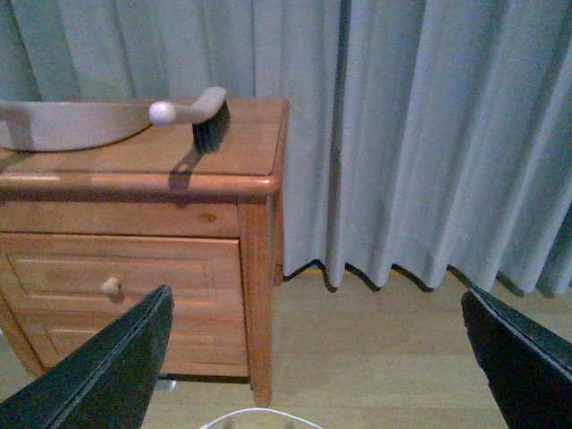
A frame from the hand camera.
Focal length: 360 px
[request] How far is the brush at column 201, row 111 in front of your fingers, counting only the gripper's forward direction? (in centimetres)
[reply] 36.8 cm
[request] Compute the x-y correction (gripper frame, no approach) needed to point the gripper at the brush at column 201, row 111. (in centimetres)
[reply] Left 11.2 cm / down 3.5 cm
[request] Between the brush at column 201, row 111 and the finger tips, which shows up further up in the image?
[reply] The brush at column 201, row 111
